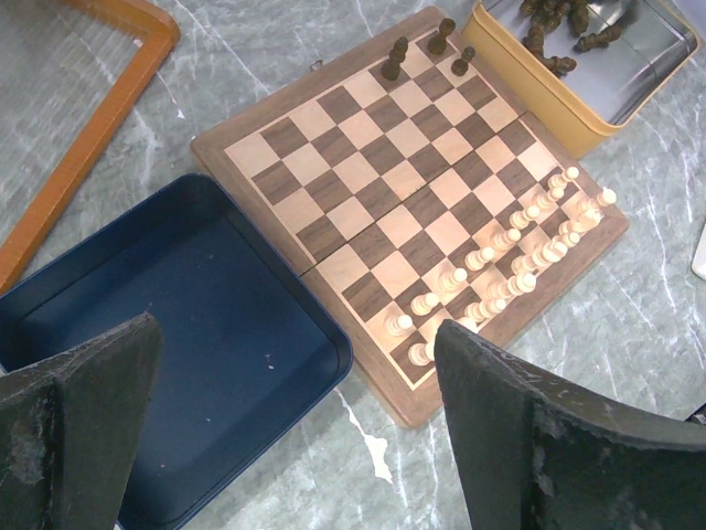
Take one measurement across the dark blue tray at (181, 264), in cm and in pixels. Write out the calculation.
Physical size ≈ 19.8 cm
Opposite edges: (87, 238), (255, 458)
Size in the image = √((255 − 87)² + (458 − 238)²) = 277 px
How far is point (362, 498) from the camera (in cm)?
35.9
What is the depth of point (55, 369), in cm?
9.7
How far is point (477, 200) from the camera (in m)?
0.42
